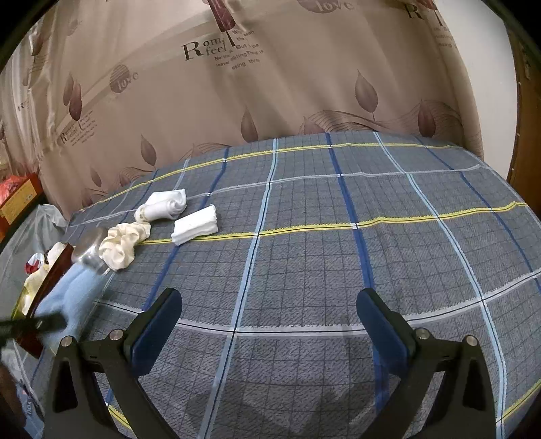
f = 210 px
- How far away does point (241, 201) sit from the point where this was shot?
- approx. 288 mm
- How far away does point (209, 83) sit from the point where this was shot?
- approx. 339 mm
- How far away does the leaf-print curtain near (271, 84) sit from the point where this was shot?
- approx. 333 mm
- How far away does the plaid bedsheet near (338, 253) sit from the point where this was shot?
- approx. 180 mm
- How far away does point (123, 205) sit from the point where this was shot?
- approx. 422 mm
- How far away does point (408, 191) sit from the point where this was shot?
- approx. 223 mm
